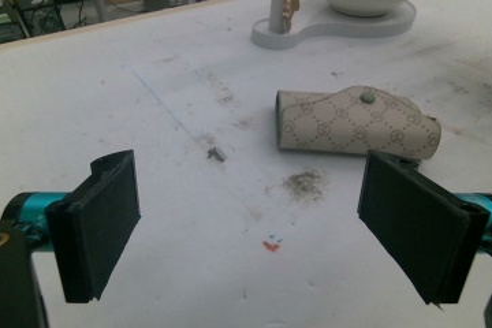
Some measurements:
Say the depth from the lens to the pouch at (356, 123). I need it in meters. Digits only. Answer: 0.202
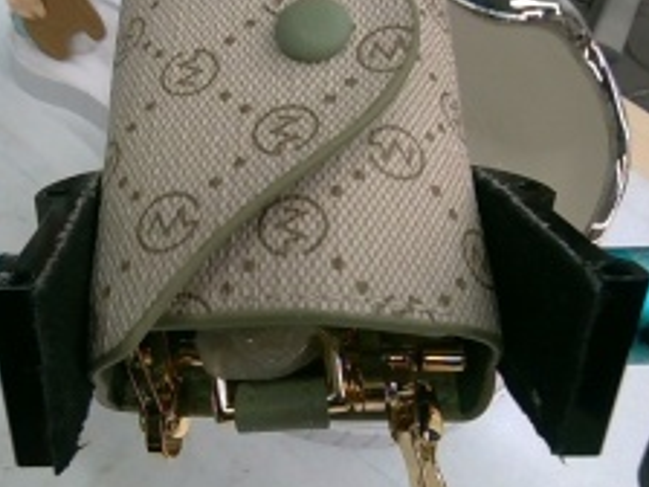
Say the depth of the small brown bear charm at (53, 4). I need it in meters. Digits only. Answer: 0.244
